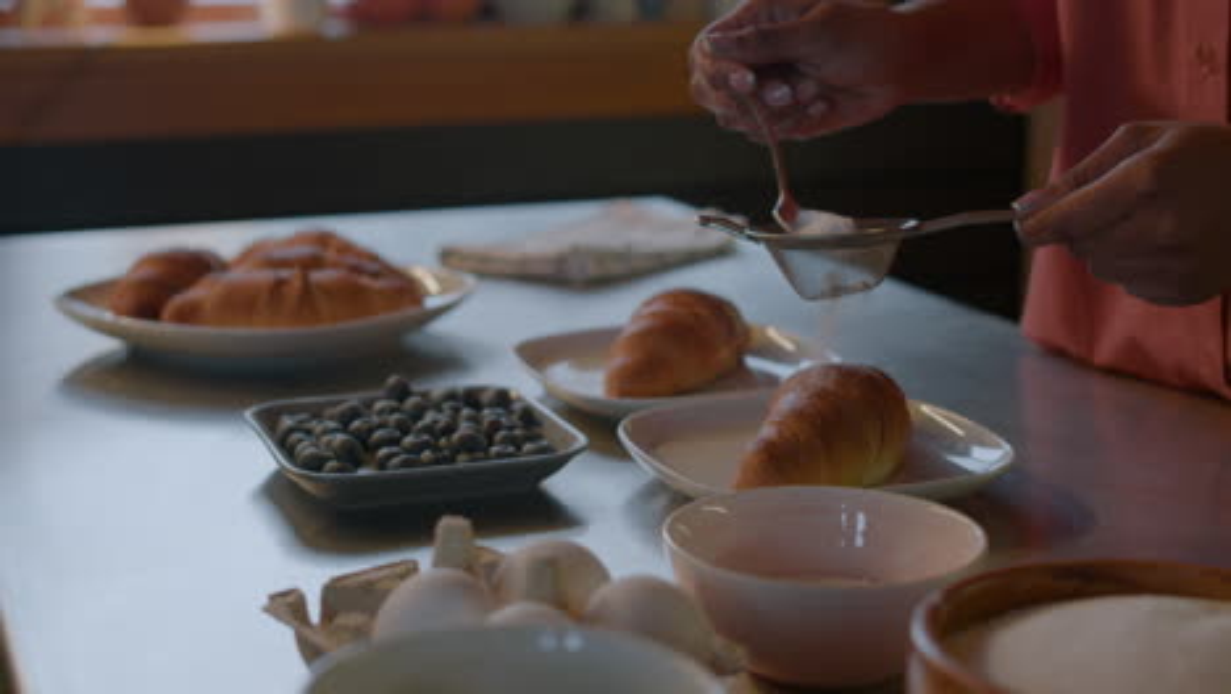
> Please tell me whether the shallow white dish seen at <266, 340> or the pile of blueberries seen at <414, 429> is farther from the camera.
The shallow white dish
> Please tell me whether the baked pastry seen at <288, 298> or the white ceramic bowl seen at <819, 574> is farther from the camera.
The baked pastry
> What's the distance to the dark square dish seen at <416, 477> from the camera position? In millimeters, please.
Roughly 1213 mm
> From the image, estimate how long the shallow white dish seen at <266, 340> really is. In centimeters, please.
Roughly 25.6 cm
